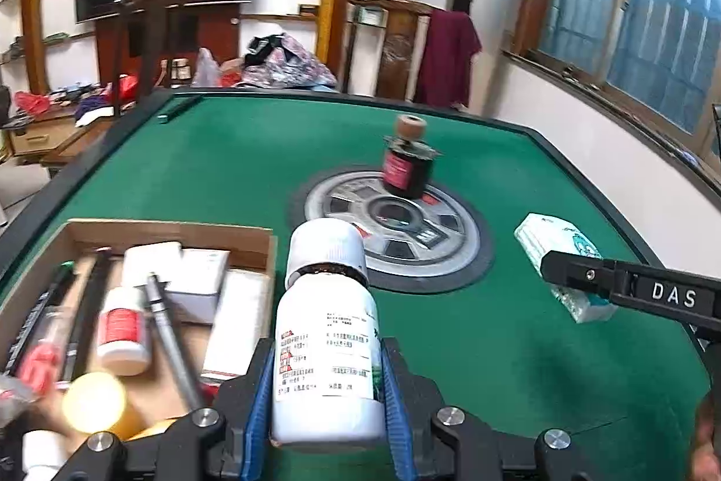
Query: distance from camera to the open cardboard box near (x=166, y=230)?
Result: The camera is 10.8 in from the open cardboard box near (x=166, y=230).
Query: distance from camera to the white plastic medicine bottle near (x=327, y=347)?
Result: The camera is 3.8 in from the white plastic medicine bottle near (x=327, y=347).
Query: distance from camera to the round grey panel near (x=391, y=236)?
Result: The camera is 13.7 in from the round grey panel near (x=391, y=236).
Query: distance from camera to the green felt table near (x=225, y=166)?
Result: The camera is 16.8 in from the green felt table near (x=225, y=166).
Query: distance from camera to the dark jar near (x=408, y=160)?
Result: The camera is 14.9 in from the dark jar near (x=408, y=160).
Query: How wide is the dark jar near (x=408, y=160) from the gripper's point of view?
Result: I'd put it at 2.1 in.
